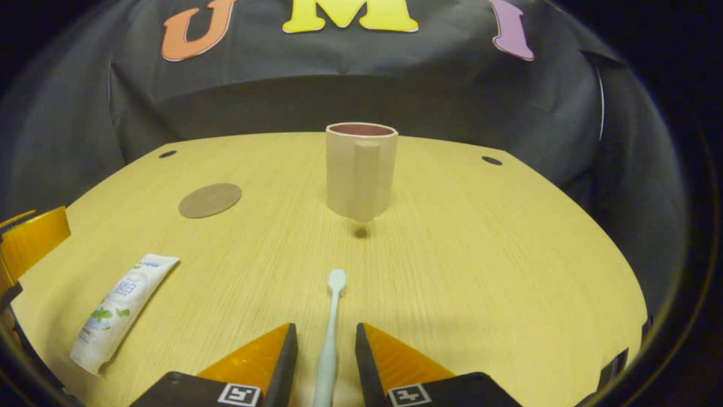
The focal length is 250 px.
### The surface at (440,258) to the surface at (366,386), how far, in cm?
16.0 centimeters.

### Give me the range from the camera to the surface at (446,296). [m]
0.178 meters.

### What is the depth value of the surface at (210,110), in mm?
554 millimeters.

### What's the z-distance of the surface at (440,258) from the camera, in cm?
21.9 centimeters.

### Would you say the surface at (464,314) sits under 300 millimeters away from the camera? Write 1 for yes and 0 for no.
1

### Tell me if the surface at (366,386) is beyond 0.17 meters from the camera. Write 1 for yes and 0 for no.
0

